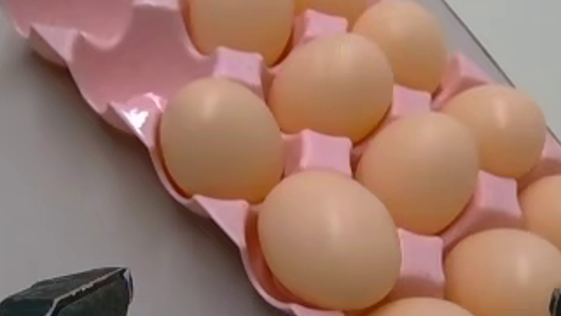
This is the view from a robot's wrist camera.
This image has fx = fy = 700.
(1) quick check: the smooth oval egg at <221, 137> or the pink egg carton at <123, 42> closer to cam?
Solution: The smooth oval egg is closest.
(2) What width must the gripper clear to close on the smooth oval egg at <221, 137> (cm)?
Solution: 3.8 centimeters or so.
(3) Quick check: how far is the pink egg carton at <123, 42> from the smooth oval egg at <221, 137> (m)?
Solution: The distance is about 0.069 meters.
